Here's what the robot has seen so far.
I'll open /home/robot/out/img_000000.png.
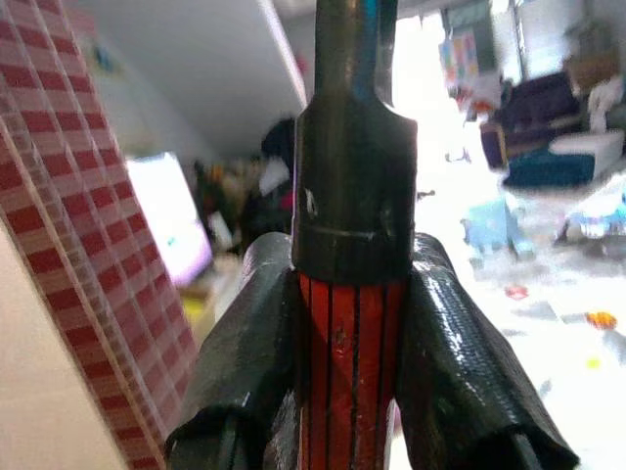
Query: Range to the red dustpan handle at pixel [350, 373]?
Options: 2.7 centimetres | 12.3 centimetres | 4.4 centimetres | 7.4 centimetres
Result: 7.4 centimetres
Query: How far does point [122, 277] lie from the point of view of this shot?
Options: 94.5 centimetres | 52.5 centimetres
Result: 52.5 centimetres
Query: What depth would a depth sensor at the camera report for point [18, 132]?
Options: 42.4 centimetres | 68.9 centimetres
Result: 42.4 centimetres
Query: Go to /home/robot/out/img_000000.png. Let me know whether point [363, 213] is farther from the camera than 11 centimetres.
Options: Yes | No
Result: No
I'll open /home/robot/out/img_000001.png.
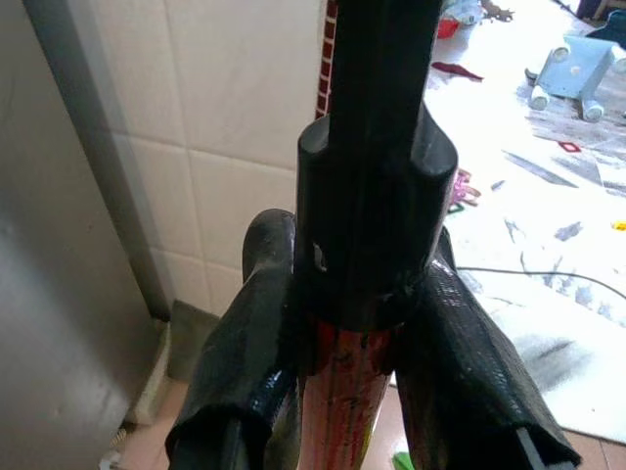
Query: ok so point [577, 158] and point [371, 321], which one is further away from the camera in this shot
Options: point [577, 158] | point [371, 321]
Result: point [577, 158]
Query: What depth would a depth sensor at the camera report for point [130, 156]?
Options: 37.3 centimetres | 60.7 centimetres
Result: 60.7 centimetres
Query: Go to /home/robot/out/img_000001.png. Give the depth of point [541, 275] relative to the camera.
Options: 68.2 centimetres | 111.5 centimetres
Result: 111.5 centimetres
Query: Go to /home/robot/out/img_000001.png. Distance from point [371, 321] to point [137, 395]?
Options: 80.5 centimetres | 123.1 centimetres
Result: 80.5 centimetres
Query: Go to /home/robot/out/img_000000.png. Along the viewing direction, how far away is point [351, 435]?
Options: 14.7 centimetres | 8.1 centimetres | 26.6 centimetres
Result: 8.1 centimetres
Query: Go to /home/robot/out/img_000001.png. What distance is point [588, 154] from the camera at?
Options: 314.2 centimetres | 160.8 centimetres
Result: 160.8 centimetres
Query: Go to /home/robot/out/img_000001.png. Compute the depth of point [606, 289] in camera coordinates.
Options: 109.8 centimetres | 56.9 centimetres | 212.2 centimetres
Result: 109.8 centimetres
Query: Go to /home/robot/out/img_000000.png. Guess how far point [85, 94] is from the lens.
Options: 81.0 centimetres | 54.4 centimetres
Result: 54.4 centimetres
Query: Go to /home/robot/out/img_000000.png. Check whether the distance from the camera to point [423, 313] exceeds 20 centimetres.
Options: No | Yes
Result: No
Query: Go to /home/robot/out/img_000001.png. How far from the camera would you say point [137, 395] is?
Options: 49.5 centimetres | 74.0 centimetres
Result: 74.0 centimetres
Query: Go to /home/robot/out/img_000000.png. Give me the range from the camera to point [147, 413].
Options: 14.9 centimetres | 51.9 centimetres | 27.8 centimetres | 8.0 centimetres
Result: 51.9 centimetres
